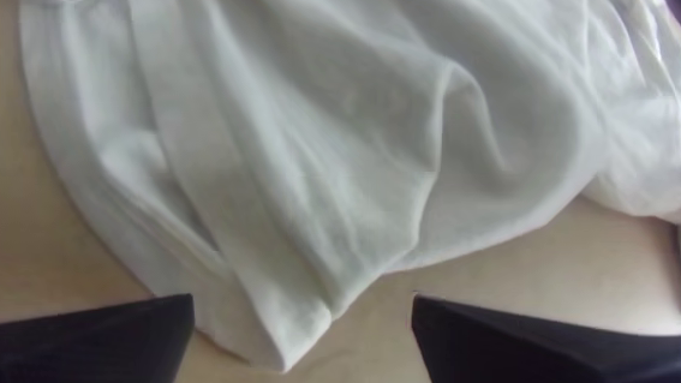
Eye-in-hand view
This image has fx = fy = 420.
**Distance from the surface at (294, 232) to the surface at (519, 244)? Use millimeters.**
102

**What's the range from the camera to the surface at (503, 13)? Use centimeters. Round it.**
21

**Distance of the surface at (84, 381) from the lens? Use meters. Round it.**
0.06

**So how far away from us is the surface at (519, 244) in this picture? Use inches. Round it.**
7

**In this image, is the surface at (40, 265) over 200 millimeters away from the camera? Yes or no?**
No.

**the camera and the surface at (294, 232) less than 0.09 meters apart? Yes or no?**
No.

